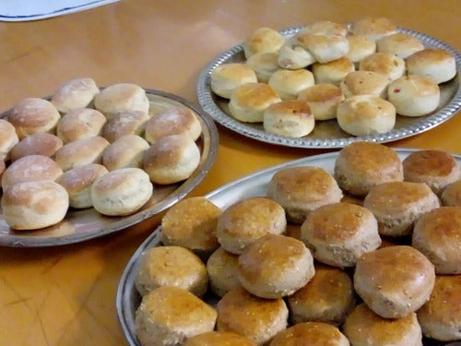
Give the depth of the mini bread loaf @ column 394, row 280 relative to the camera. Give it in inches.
The camera is 28.1 in from the mini bread loaf @ column 394, row 280.
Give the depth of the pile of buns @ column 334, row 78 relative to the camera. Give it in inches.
The camera is 41.5 in from the pile of buns @ column 334, row 78.
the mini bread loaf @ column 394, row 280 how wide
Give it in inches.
Roughly 2.5 in.
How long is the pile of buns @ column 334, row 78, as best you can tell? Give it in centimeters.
close to 28.2 cm
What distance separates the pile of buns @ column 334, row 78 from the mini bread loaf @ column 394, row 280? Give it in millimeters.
I get 393 mm.
